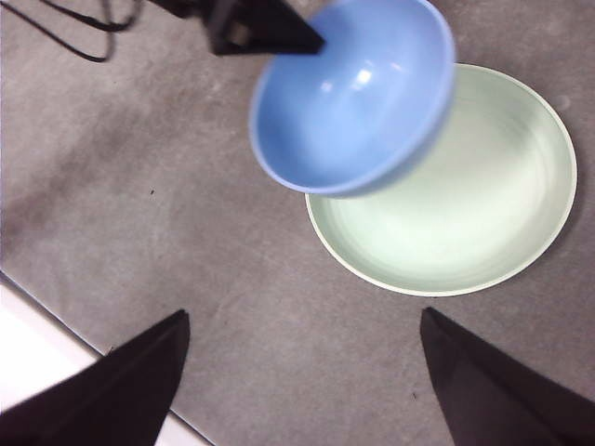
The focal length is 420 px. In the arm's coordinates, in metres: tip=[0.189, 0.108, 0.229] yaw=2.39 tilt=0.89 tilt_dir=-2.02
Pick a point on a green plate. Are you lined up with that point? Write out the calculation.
Green plate: at (484, 204)
Spot straight below the gripper: (403, 388)
Offset right in the picture: about 0.077 m
Offset up in the picture: about 0.129 m
Picture right, in the arm's axes = (cos(yaw), sin(yaw)) = (cos(2.39), sin(2.39)) = (-0.731, 0.683)
Picture up, in the arm's axes = (-sin(yaw), cos(yaw)) = (-0.683, -0.731)
Move = offset right * picture right + offset up * picture up = 0.077 * (-0.731, 0.683) + 0.129 * (-0.683, -0.731) = (-0.144, -0.042) m
Target = tip + move = (0.189, 0.108) + (-0.144, -0.042) = (0.045, 0.066) m
Length of the move = sqrt((-0.144)^2 + (-0.042)^2) = 0.150 m
Lined up (within 0.02 m)? 0.150 >= 0.02, so no
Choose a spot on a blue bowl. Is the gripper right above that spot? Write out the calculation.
Blue bowl: at (344, 116)
Spot straight below the gripper: (403, 388)
Offset right in the picture: about -0.013 m
Offset up in the picture: about 0.178 m
Picture right, in the arm's axes = (cos(yaw), sin(yaw)) = (cos(2.39), sin(2.39)) = (-0.731, 0.683)
Picture up, in the arm's axes = (-sin(yaw), cos(yaw)) = (-0.683, -0.731)
Move = offset right * picture right + offset up * picture up = -0.013 * (-0.731, 0.683) + 0.178 * (-0.683, -0.731) = (-0.112, -0.139) m
Target = tip + move = (0.189, 0.108) + (-0.112, -0.139) = (0.077, -0.031) m
Length of the move = sqrt((-0.112)^2 + (-0.139)^2) = 0.179 m
Lined up (within 0.02 m)? 0.179 >= 0.02, so no
